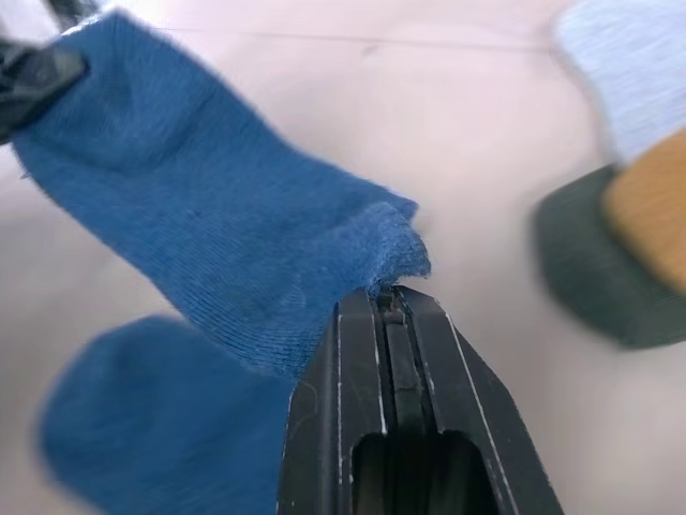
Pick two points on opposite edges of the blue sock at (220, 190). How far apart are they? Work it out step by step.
True size ≈ 6.9 cm
Edge pixels: (158, 287), (264, 124)
Apparent size = √((264 - 158)² + (287 - 124)²) = 194 px
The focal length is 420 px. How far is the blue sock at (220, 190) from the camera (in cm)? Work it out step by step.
Distance = focal length × true size / apparent size = 420 × 6.9 / 194 = 14.9 cm
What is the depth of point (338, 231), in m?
0.133
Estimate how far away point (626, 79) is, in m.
0.207
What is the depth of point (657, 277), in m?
0.142
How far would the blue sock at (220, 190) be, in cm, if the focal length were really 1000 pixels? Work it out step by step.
Distance = focal length × true size / apparent size = 1000 × 6.9 / 194 = 35.6 cm
